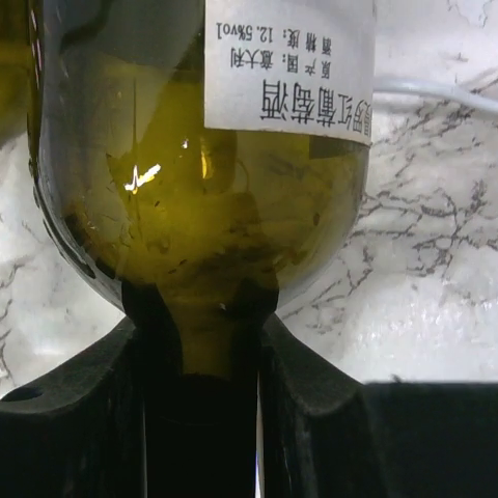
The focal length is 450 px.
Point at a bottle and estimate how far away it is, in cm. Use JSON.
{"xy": [198, 135], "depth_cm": 8.5}
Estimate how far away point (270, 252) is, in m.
0.095
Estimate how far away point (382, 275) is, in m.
0.162
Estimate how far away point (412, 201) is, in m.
0.157
